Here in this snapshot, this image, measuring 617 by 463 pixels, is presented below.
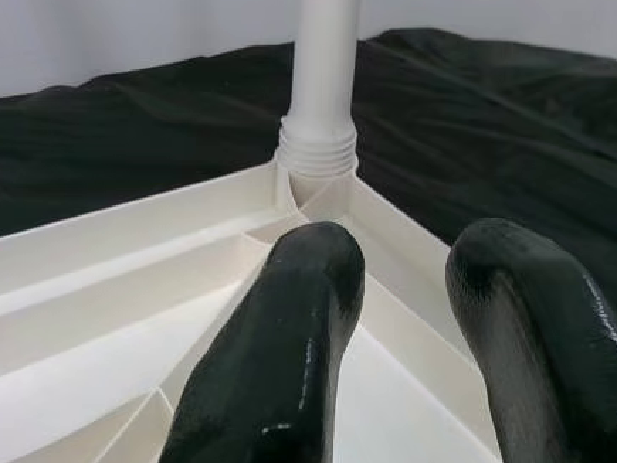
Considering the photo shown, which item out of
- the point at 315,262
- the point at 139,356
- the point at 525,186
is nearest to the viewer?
the point at 315,262

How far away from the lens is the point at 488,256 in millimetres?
81

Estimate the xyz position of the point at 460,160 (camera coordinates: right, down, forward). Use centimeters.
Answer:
(14.1, -6.6, 52.4)

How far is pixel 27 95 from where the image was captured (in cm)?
50.8

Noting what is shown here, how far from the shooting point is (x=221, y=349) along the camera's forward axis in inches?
2.67

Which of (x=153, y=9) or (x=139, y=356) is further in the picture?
(x=153, y=9)

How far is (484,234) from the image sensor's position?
8.9 cm

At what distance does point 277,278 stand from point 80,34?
472 mm

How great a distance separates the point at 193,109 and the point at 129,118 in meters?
0.056

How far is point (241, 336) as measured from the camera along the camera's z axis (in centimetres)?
6.8

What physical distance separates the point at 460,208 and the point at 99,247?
0.268 meters

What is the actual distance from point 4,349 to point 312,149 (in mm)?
174

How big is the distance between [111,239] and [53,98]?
10.07 inches

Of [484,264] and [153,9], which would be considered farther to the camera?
[153,9]

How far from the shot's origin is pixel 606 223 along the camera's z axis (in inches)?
17.56

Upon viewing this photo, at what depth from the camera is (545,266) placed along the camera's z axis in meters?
0.073

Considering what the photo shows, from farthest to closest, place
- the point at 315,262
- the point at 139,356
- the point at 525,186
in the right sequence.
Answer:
1. the point at 525,186
2. the point at 139,356
3. the point at 315,262

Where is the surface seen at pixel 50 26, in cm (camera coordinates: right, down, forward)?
(-20.2, -16.2, 46.3)

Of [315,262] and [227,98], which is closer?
[315,262]

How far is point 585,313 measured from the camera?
6.6 cm

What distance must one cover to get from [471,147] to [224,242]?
0.316 metres

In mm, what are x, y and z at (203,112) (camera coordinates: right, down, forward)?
(-95, -109, 533)

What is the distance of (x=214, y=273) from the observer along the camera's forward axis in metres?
0.327
